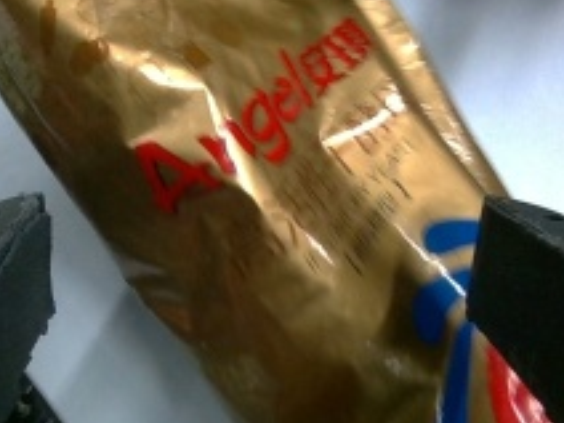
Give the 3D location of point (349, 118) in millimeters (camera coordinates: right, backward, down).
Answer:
(11, -99, -16)

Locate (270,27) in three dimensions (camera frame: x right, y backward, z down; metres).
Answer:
(-0.002, -0.104, -0.033)

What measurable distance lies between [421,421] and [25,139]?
11.3cm

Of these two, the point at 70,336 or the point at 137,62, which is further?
the point at 70,336

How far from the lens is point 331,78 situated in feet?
0.335

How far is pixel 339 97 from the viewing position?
10.2 cm

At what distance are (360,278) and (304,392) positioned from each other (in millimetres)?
21

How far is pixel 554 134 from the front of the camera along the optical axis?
0.206 metres

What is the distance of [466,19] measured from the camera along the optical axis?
222 mm

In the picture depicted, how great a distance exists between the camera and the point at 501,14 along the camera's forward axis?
230mm

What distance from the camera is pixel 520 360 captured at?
0.275 ft

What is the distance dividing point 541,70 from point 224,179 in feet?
0.570

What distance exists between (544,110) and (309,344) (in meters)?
0.155

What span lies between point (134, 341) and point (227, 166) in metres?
0.062

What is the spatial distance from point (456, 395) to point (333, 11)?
0.069 meters

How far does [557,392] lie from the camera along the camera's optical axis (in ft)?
0.255

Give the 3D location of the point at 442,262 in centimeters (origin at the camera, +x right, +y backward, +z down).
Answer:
(2.5, -9.4, 0.8)

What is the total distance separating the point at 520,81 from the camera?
8.44 inches

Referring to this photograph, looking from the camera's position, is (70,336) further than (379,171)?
Yes

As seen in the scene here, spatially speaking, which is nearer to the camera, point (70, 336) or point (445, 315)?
point (445, 315)

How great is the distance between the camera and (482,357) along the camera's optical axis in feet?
0.303
